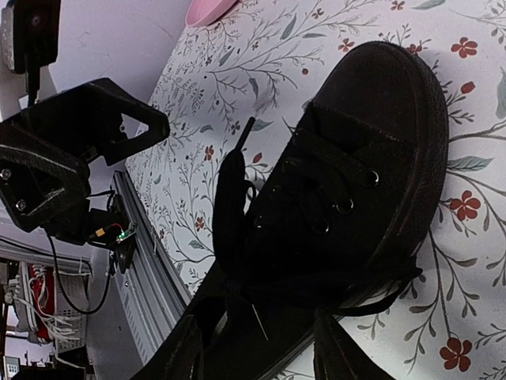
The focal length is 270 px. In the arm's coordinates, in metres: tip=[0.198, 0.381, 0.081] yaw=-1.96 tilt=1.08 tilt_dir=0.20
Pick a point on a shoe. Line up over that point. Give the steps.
Shoe: pixel (330, 231)
Where the gripper would land: (348, 309)
Offset right in the image ≈ 0.014 m (as if seen from straight overhead; perspective puts the point's pixel left of the landing spot)
Offset up in the image ≈ 0.040 m
Image right, in the arm's axes = (cos(yaw), sin(yaw)) = (cos(-1.96), sin(-1.96)) = (-0.379, -0.925)
Image up, in the arm's axes = (-sin(yaw), cos(yaw)) = (0.925, -0.379)
Move = offset right · image right + offset up · image up = 0.014 · (-0.379, -0.925) + 0.040 · (0.925, -0.379) = (0.032, -0.028) m
Goal = tip + move = (0.198, 0.381) + (0.032, -0.028) = (0.230, 0.353) m
Length of the move = √(0.032² + (-0.028)²) = 0.043 m
Already lined up (within 0.02 m)? 0.043 ≥ 0.02, so no
